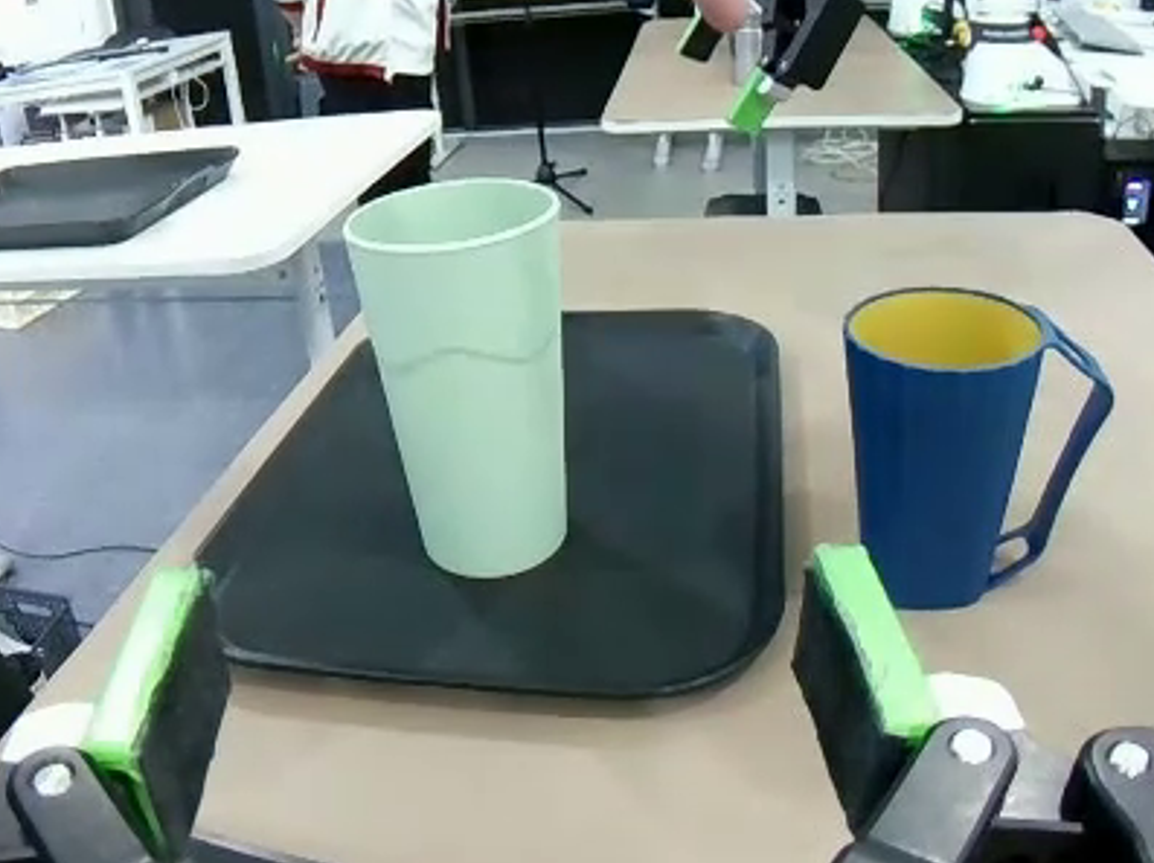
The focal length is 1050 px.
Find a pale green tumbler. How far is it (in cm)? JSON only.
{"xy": [457, 262], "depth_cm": 38.3}
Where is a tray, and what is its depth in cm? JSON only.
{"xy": [100, 201], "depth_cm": 110.5}
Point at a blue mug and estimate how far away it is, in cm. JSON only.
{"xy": [972, 414], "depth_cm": 35.0}
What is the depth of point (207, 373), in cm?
281.6
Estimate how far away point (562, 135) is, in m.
4.95
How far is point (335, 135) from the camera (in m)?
1.35
